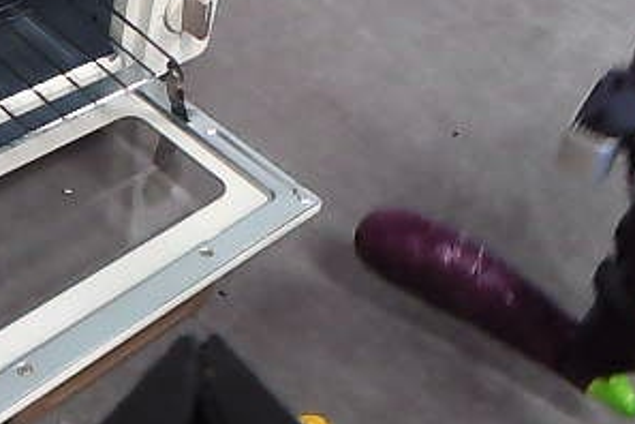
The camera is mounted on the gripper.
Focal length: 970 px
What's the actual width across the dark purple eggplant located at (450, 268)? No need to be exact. 43 millimetres
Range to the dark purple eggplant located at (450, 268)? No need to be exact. 547 millimetres
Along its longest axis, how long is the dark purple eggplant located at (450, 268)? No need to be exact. 130 millimetres
